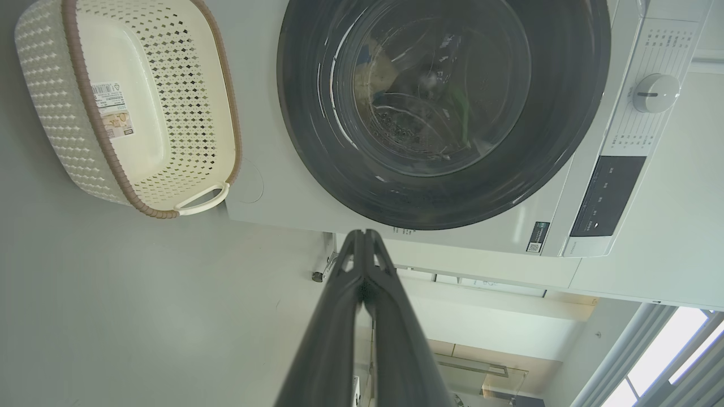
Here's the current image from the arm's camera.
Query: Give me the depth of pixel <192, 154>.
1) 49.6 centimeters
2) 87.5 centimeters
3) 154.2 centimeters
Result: 1) 49.6 centimeters
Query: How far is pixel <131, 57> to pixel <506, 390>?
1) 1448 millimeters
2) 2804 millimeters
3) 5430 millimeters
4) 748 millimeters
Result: 3) 5430 millimeters
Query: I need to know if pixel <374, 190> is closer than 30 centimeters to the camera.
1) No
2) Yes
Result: 1) No
